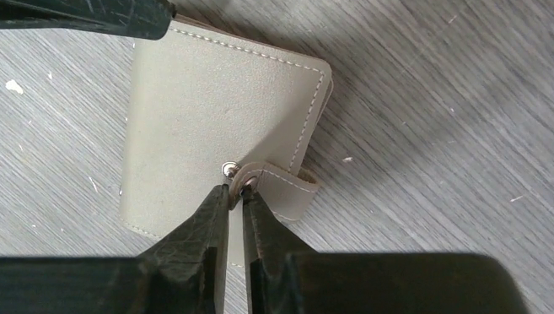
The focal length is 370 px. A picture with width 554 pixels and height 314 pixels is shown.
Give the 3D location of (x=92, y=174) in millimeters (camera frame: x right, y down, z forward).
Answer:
(-101, 10, 190)

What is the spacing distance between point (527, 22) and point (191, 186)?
13.2cm

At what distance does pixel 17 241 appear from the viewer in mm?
235

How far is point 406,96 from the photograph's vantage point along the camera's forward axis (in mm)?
136

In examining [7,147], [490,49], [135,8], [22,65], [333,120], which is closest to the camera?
[135,8]

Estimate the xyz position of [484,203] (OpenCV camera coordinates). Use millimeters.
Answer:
(80, 18, 148)

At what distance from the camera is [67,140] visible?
183mm

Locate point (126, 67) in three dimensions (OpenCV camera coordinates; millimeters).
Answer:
(-67, -40, 156)

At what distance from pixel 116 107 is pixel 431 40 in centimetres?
13.5

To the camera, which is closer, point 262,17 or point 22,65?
point 262,17

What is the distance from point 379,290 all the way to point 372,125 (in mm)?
116

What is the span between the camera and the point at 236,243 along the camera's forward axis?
0.545ft

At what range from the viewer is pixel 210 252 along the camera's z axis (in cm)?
8.8

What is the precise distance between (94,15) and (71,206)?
0.148 meters

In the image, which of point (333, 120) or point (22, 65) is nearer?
point (333, 120)

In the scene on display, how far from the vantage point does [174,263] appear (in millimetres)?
73

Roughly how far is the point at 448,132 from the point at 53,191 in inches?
8.14

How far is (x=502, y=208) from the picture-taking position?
14.8 cm

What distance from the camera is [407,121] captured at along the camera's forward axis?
14.0 cm

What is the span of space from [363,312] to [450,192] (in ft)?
0.431

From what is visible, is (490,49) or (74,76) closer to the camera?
(490,49)

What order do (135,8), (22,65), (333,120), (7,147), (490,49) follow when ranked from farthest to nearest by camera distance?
1. (7,147)
2. (22,65)
3. (333,120)
4. (490,49)
5. (135,8)

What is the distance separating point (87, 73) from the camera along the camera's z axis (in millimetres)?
162
